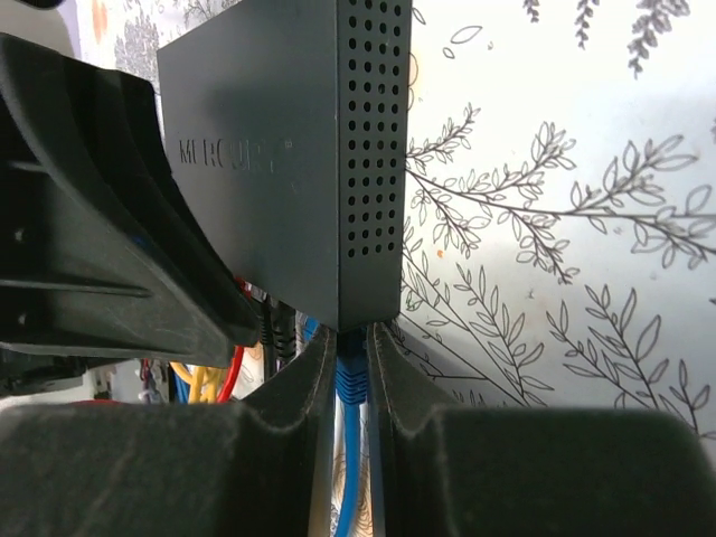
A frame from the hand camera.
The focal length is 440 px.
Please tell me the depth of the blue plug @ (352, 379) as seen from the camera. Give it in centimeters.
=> 15.3 cm
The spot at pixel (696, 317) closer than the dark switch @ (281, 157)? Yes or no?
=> Yes
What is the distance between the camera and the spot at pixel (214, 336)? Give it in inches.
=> 5.9 in
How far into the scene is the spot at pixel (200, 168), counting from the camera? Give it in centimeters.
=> 20.6 cm
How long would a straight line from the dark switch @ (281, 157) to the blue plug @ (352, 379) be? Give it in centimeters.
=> 7.9 cm
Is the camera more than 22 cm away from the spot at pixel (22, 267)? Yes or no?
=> No
